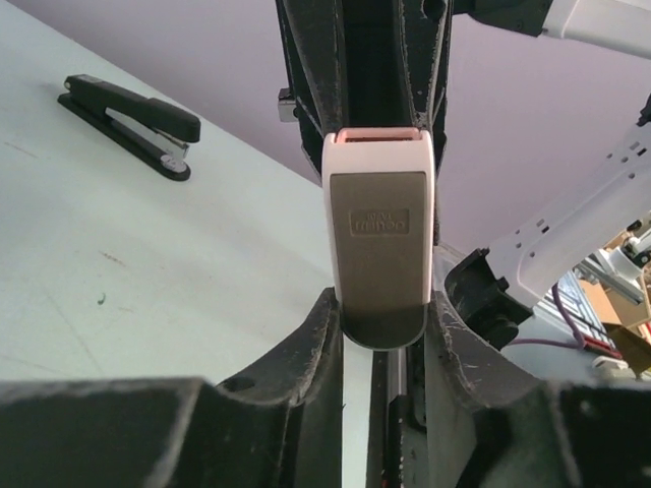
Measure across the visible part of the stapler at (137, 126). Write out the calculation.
Actual span ≈ 14.1 cm
Endpoints: (64, 93), (187, 149)
Span in pixels = √((187 − 64)² + (149 − 93)²) = 135 px
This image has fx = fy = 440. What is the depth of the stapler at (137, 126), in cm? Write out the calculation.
Distance = focal length × actual span / span in pixels = 440 × 14.1 / 135 = 46.0 cm
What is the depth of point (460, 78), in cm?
64.7
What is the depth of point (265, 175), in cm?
61.6
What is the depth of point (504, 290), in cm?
42.9
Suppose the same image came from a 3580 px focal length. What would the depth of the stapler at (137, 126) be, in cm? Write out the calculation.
Distance = focal length × actual span / span in pixels = 3580 × 14.1 / 135 = 373.9 cm
